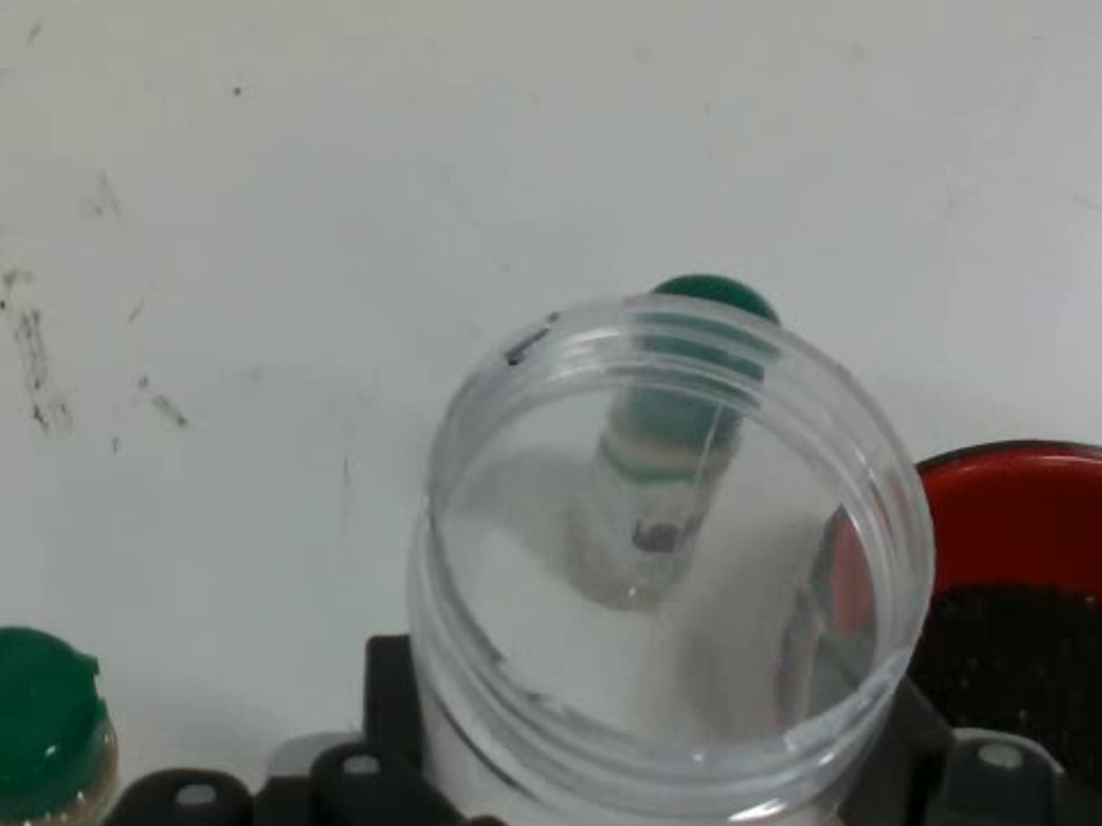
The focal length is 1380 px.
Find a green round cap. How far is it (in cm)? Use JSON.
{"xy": [5, 708], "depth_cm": 27.5}
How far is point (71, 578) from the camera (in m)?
0.407
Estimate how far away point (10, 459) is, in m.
0.428
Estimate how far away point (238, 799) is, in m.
0.143
